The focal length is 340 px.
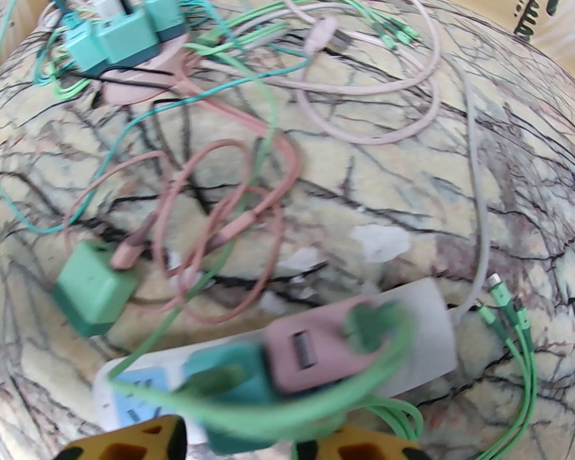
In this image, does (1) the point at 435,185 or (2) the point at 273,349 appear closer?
(2) the point at 273,349

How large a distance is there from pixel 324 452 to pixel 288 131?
20.2 centimetres

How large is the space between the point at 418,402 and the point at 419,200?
0.124 m

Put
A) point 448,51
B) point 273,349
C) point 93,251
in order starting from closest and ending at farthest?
point 273,349 → point 93,251 → point 448,51

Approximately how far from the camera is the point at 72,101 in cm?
25.7

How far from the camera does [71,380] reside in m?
0.165

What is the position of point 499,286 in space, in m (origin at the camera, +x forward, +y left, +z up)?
(0.180, -0.141, -0.035)

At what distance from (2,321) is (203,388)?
0.215 m

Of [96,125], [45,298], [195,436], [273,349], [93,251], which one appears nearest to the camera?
[273,349]

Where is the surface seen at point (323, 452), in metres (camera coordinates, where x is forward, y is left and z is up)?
(0.063, -0.010, -0.051)

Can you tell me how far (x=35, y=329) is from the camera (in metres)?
0.177

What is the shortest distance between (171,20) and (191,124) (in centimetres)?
9.5

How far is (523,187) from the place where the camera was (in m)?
0.206

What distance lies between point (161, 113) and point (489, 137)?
26.6 centimetres

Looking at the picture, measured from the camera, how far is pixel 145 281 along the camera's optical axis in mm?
190

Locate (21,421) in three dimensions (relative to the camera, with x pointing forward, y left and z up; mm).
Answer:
(149, 190, -143)

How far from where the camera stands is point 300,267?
190 mm

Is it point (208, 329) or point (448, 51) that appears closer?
point (208, 329)

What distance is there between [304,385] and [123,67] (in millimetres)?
252

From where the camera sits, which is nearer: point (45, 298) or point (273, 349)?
point (273, 349)

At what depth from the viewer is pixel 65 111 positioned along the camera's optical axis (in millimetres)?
253

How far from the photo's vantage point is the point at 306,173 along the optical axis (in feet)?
0.697

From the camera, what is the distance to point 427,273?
18.6 centimetres
